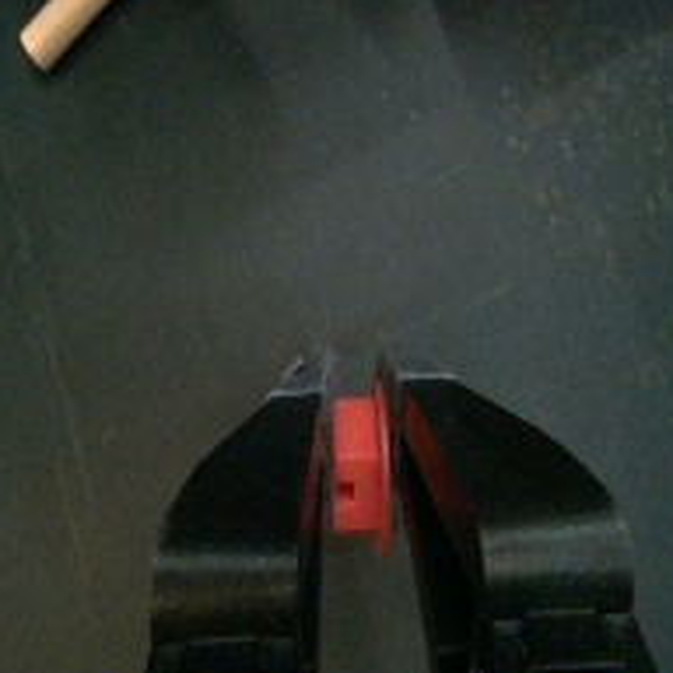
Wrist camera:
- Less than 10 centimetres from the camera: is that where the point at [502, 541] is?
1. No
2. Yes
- 2. Yes
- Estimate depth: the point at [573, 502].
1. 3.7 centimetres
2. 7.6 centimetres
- 2. 7.6 centimetres
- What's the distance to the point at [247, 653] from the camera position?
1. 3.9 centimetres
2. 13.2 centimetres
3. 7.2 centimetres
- 3. 7.2 centimetres
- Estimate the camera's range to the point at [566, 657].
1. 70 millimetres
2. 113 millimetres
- 1. 70 millimetres
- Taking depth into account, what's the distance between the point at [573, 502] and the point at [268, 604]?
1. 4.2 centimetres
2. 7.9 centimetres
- 1. 4.2 centimetres
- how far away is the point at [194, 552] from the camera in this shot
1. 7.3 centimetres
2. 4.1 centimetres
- 1. 7.3 centimetres
